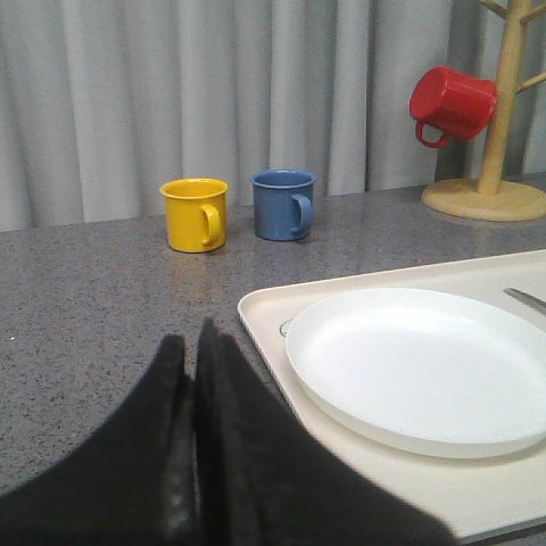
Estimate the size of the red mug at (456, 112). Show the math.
Physical size ≈ 9.8 cm
Edge pixels: (411, 98), (488, 122)
Size in pixels = sqrt((488 - 411)^2 + (122 - 98)^2) = 81 px
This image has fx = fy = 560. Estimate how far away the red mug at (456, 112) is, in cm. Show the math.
Distance = focal length * physical size / size in pixels = 560 * 9.8 / 81 = 67.8 cm
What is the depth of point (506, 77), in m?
0.682
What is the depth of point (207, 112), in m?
0.736
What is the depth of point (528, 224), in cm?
66.7
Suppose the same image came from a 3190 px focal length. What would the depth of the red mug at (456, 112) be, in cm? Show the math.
Distance = focal length * physical size / size in pixels = 3190 * 9.8 / 81 = 386.0 cm
